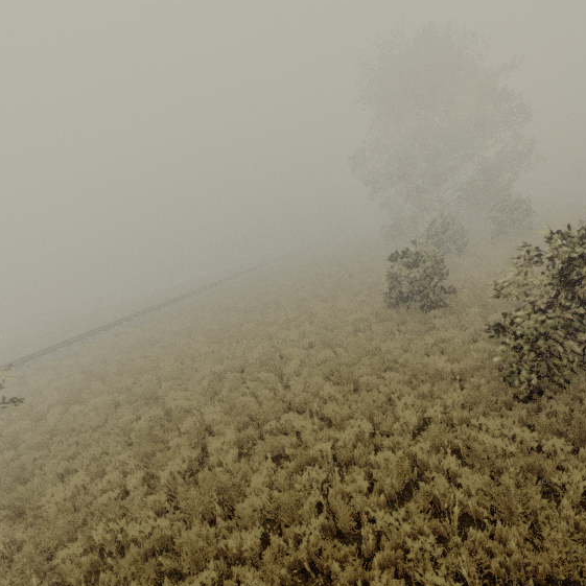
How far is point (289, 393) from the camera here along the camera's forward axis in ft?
30.8

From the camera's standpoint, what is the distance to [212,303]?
1104 inches

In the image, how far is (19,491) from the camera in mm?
7573

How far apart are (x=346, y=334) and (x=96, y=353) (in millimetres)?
16349

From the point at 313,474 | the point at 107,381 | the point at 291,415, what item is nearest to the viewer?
the point at 313,474

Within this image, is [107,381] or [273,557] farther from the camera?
[107,381]

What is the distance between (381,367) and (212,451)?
521 cm

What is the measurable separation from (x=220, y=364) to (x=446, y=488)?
986 centimetres

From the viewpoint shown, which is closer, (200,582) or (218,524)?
(200,582)

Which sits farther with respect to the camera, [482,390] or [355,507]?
[482,390]

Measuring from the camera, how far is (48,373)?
1817 centimetres

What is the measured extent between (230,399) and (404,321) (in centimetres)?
760

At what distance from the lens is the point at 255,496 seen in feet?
19.4

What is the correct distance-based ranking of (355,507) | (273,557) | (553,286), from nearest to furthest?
(273,557)
(355,507)
(553,286)

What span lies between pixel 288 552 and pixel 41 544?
4712mm

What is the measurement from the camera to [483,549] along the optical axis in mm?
4733

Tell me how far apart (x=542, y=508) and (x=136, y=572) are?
20.4ft

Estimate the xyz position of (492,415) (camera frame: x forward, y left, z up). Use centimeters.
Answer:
(716, -419, -259)

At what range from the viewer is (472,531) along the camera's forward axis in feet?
15.7
